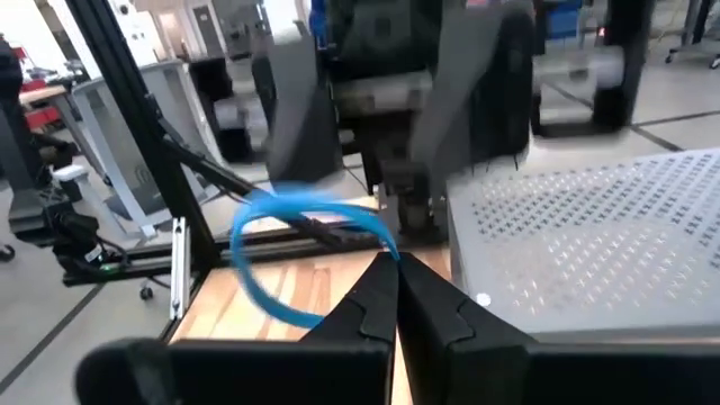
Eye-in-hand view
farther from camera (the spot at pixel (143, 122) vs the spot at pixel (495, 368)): The spot at pixel (143, 122)
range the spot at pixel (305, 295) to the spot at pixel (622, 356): 525 millimeters
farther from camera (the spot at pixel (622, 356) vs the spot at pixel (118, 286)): The spot at pixel (118, 286)
